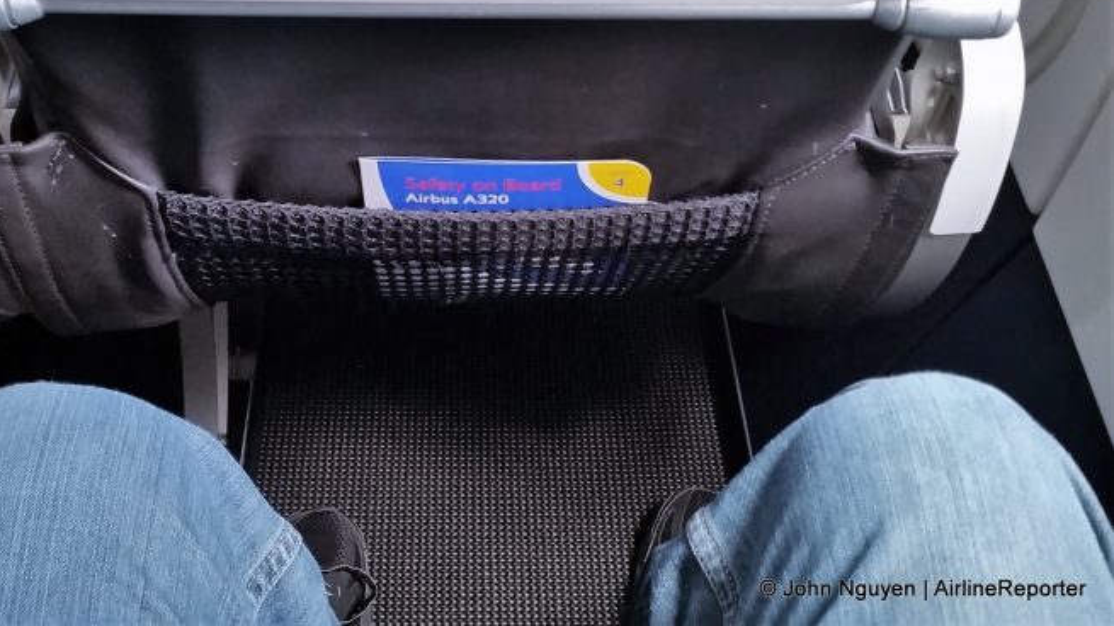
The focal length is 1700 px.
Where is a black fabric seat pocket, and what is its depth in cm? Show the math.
Location: (453, 249)
Opposite edges: (177, 249), (738, 249)
Size in pixels = 738 - 177 = 561 px
Physical size: about 23.8 cm
Distance from the camera = focal length * physical size / size in pixels = 1700 * 23.8 / 561 = 72.1 cm
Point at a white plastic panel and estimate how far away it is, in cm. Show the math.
Location: (982, 131)
Opposite edges: (960, 233), (1014, 26)
Size in pixels = sqrt((1014 - 960)^2 + (233 - 26)^2) = 214 px
Physical size: about 8.9 cm
Distance from the camera = focal length * physical size / size in pixels = 1700 * 8.9 / 214 = 70.7 cm
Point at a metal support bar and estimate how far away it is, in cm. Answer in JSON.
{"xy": [17, 9], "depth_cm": 60.9}
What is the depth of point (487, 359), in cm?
98.8
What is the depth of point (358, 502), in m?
0.909
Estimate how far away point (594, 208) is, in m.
0.713
